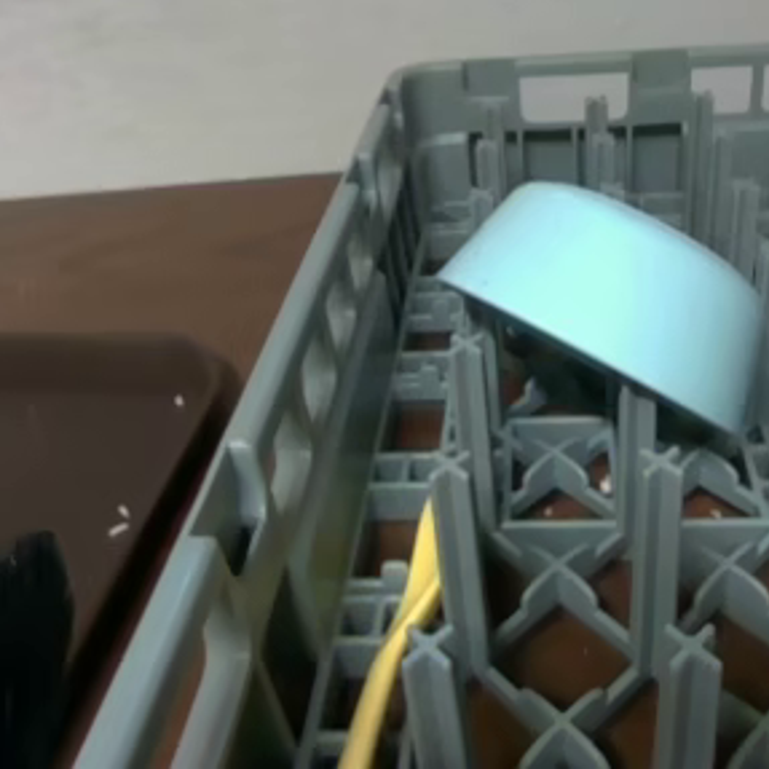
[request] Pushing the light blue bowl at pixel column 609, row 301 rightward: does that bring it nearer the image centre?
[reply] no
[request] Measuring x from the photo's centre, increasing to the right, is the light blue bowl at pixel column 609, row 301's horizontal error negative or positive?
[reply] positive
